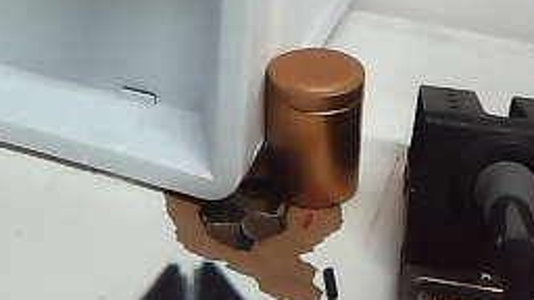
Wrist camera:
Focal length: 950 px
Would you mind estimating how wide the small copper-brown cylinder seen at (316, 84) is? Reply in plain English. A gripper closing on the small copper-brown cylinder seen at (316, 84) needs an opening of about 44mm.
What is the true length of the small copper-brown cylinder seen at (316, 84), not its size in pixels? Reply in plain English. The true length of the small copper-brown cylinder seen at (316, 84), not its pixel size, is 76mm.
what is distance of the small copper-brown cylinder seen at (316, 84) to the camera
Reply in plain English. The depth of the small copper-brown cylinder seen at (316, 84) is 438mm.
